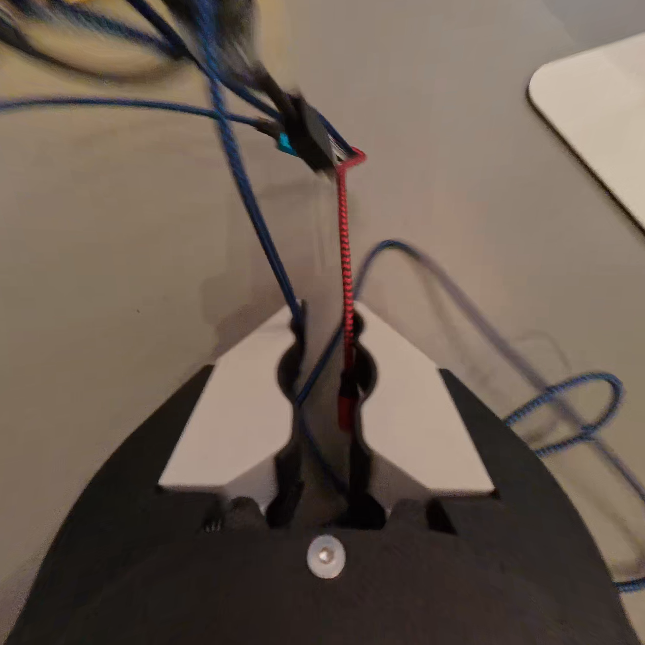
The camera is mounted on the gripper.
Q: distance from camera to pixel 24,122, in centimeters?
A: 23.2
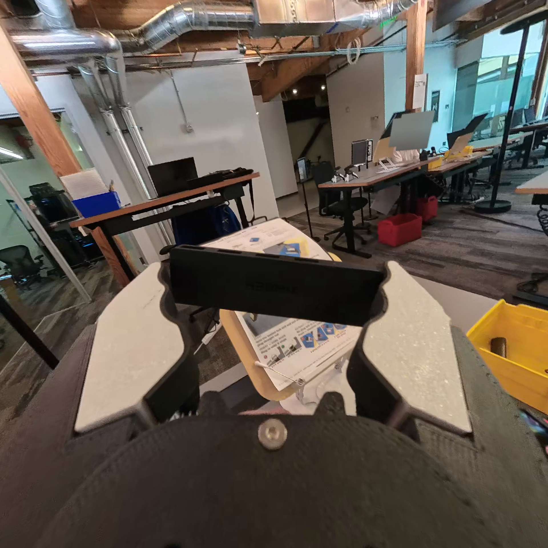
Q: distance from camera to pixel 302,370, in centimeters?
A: 45.2
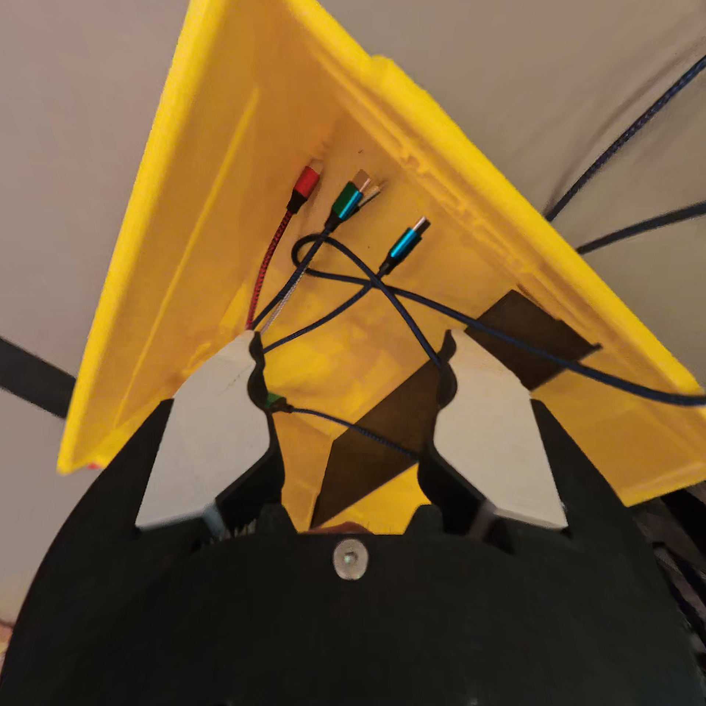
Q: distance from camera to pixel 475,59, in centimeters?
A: 12.8
